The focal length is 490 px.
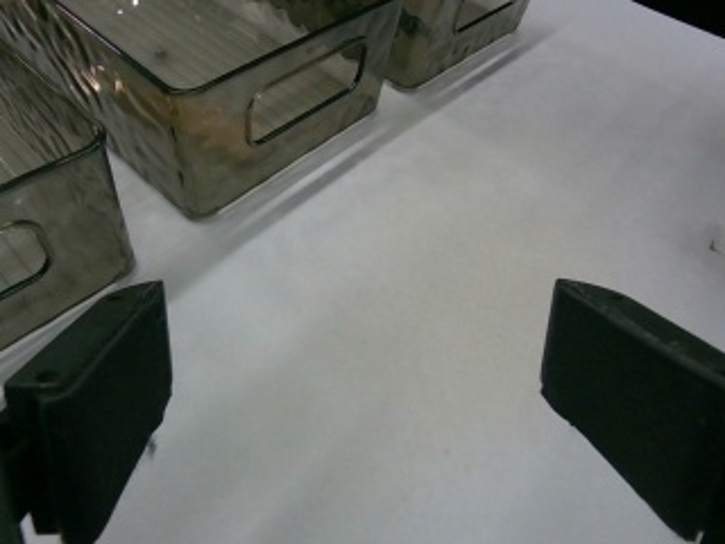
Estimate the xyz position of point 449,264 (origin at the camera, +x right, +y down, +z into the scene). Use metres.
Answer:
(0.044, -0.004, 0.256)

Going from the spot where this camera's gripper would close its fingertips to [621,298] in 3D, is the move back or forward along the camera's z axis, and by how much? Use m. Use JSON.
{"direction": "back", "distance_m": 0.023}

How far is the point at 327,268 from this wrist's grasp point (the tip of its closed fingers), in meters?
0.129

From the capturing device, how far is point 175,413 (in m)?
0.187

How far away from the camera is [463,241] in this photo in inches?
10.52

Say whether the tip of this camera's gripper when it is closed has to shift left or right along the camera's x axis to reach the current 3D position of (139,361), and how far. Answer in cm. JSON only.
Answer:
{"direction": "left", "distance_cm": 3.8}

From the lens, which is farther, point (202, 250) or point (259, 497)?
point (202, 250)

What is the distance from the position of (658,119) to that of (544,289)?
199mm

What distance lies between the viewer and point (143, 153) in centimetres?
23.1

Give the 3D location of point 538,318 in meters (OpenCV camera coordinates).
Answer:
(0.084, 0.022, 0.246)

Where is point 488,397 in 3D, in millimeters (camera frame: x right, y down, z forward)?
(53, 54, 216)

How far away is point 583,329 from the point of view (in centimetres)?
8.9

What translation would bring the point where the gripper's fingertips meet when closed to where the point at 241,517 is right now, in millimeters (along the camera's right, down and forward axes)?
(-43, 81, 58)

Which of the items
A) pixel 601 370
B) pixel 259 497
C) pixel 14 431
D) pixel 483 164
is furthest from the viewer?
pixel 483 164

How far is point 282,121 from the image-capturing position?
0.936 ft

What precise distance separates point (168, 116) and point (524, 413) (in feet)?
0.634

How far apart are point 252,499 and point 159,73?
26.2cm

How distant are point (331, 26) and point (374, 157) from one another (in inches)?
3.33

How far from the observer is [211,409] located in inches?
7.52

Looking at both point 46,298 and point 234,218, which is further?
point 234,218

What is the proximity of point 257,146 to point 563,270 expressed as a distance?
0.559 ft

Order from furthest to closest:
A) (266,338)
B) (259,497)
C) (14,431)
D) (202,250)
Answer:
(202,250) → (266,338) → (259,497) → (14,431)

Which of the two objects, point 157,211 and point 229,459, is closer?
point 229,459

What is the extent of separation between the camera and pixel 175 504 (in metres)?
0.169

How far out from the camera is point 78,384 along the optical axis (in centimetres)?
6.1

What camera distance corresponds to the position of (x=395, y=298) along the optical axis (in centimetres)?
23.8

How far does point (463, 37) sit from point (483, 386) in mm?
248
